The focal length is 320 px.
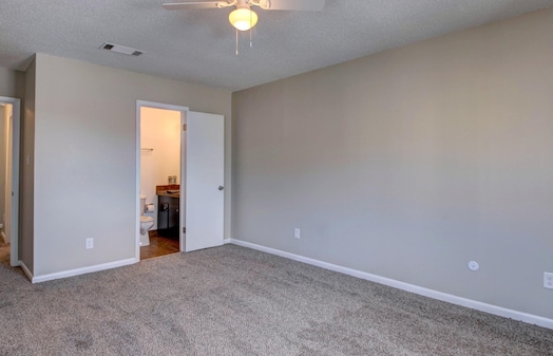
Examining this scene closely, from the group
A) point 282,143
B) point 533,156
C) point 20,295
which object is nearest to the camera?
point 533,156

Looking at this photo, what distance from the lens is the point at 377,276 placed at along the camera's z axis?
11.3 ft

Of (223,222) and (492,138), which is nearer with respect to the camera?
(492,138)

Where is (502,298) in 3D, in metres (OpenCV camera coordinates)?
(1.84, 0.98, 2.66)

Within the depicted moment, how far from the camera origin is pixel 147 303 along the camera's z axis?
2851 mm

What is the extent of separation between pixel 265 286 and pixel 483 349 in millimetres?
1850

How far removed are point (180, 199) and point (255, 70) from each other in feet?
6.85

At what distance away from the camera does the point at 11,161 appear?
3.93 m

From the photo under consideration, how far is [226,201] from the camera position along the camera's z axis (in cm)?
510

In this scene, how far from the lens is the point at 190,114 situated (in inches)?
178

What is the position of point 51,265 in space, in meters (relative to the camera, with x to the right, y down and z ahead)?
(-2.42, 0.94, 3.43)

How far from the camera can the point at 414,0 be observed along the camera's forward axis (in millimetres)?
2291

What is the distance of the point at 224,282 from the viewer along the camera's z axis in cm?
338

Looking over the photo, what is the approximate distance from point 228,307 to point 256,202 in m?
2.11

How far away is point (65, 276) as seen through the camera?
3.51 metres

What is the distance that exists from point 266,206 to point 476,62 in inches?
118

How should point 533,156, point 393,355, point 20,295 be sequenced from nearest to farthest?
point 393,355 → point 533,156 → point 20,295

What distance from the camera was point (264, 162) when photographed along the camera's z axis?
4645mm

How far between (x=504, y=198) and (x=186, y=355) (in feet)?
8.82

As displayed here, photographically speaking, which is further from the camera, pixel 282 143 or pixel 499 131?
pixel 282 143

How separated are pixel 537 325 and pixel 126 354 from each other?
2.98 m

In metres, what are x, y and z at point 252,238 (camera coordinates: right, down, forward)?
(-0.36, 0.90, 4.82)

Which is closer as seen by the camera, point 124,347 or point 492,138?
point 124,347
